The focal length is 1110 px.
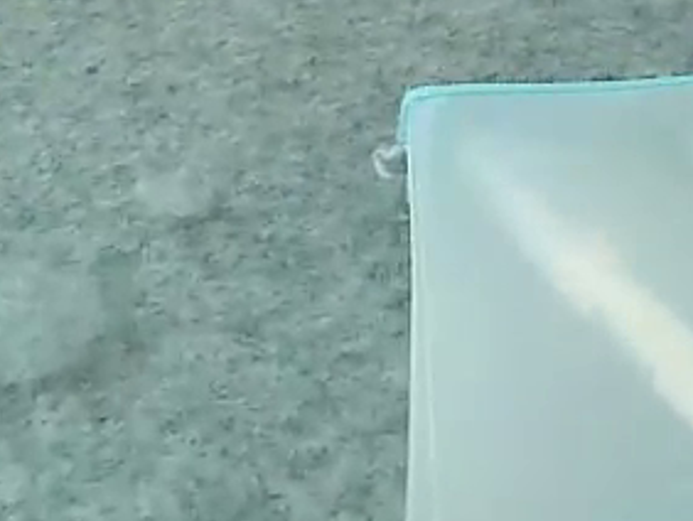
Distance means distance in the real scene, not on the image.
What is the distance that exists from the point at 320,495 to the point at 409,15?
0.460 feet

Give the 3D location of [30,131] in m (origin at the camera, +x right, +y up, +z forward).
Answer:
(-0.079, 0.032, 0.304)

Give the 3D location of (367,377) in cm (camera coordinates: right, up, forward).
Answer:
(0.4, -2.3, 22.3)

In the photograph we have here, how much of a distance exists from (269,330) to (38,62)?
0.413 feet

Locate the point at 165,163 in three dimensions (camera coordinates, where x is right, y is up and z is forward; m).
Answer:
(-0.043, 0.023, 0.282)

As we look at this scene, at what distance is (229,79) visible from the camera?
0.977 ft

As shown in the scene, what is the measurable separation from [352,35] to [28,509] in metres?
0.14

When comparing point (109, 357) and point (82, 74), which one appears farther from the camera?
point (82, 74)

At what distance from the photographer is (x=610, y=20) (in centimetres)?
27.4

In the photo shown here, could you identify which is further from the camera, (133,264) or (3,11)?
(3,11)

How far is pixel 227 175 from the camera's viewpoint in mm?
274

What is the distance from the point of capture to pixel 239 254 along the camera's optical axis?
256mm

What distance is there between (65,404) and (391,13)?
0.431ft

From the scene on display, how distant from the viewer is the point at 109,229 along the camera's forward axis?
0.27 m

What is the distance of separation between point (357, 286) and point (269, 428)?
0.04 m

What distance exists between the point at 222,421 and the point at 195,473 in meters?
0.01

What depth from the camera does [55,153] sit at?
29.6 cm

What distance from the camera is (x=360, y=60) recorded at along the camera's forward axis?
290 millimetres

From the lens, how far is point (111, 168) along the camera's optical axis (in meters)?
0.29

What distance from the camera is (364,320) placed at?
23.3 cm
